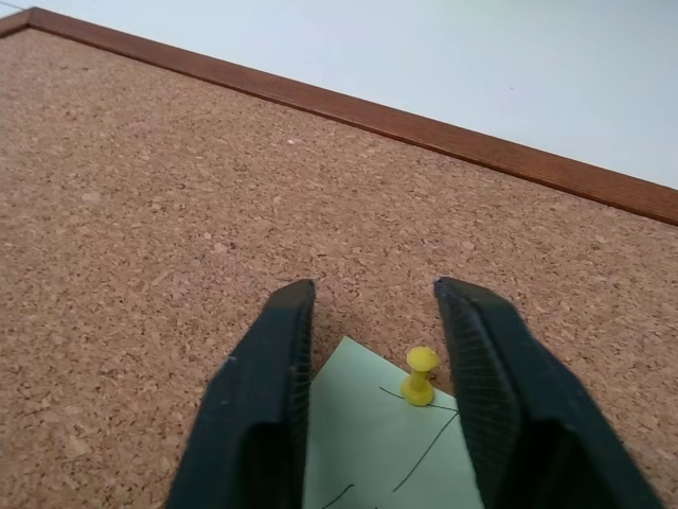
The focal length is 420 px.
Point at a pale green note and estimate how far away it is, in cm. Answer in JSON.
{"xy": [364, 446], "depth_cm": 9.0}
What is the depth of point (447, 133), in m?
0.164
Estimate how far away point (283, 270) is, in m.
0.122
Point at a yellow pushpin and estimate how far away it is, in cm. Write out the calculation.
Location: (420, 373)
Opposite edges: (415, 405), (422, 346)
Size in the image = sqrt((422 - 415)^2 + (405 - 346)^2) = 59 px
True size: about 1.4 cm
Distance from the camera = focal length * true size / size in the image = 420 * 1.4 / 59 = 10.0 cm
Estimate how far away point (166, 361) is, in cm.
10.3
